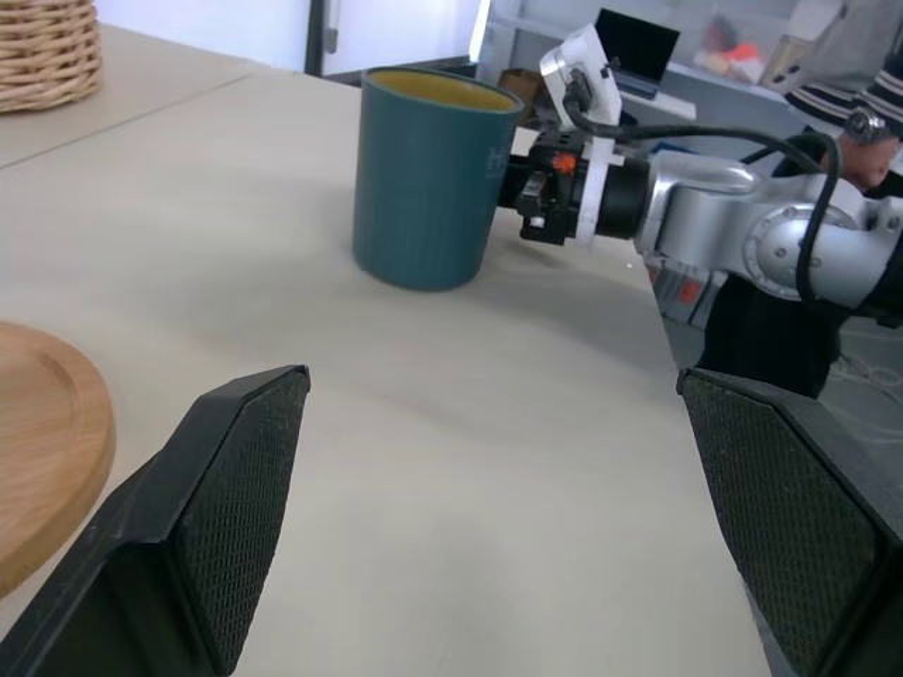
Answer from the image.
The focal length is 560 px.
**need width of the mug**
Close to 76 mm.

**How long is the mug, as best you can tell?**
It's about 127 mm long.

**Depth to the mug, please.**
It's 277 mm away.

